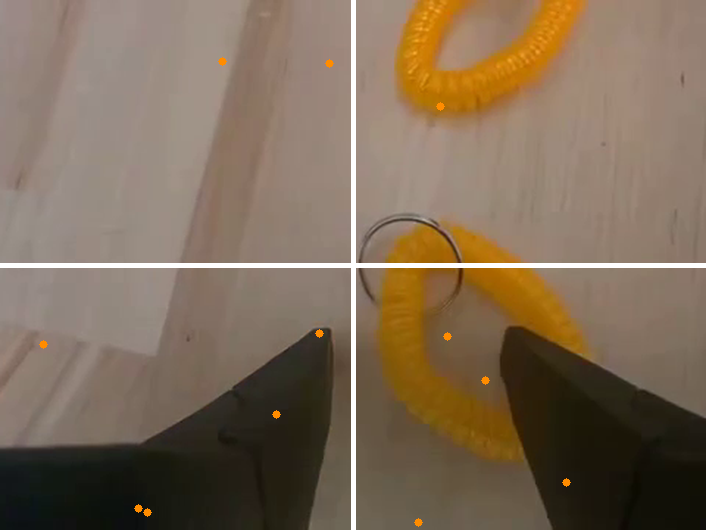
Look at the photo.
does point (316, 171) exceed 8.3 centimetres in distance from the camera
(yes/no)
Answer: yes
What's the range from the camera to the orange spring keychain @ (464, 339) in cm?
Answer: 9.7 centimetres
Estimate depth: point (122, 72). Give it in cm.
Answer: 11.3 centimetres
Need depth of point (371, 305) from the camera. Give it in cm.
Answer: 10.0 centimetres
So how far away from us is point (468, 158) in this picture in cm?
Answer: 10.1 centimetres
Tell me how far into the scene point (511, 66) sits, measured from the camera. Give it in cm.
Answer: 10.0 centimetres
